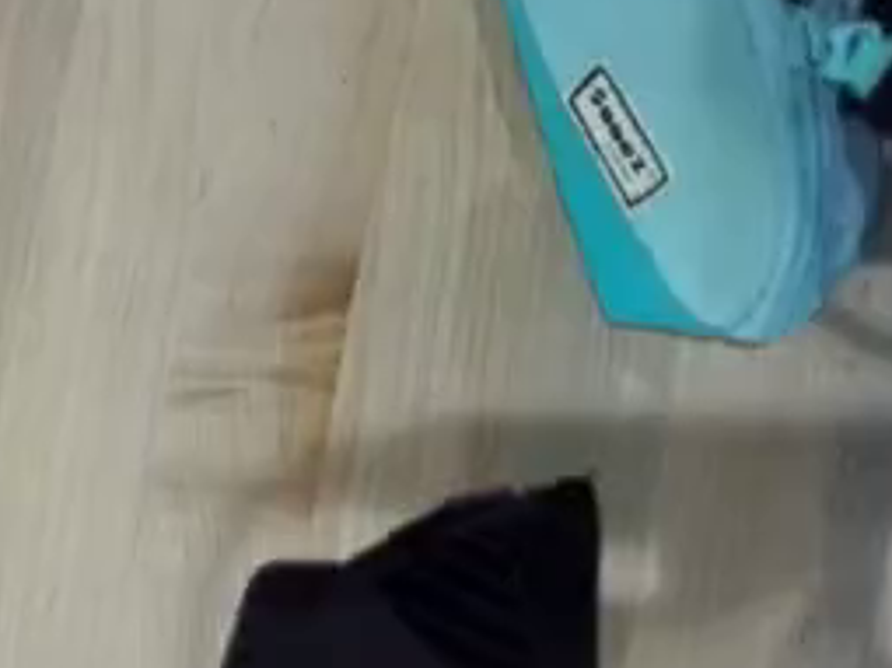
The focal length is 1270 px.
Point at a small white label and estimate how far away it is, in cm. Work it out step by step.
Position in the image: (617, 131)
Opposite edges: (585, 82), (649, 194)
Size in pixels = √((649 − 585)² + (194 − 82)²) = 129 px
True size ≈ 3.2 cm
Depth = focal length × true size / size in pixels = 1270 × 3.2 / 129 = 31.5 cm
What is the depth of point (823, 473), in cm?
34.7
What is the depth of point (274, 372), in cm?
35.0
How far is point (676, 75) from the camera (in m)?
0.289
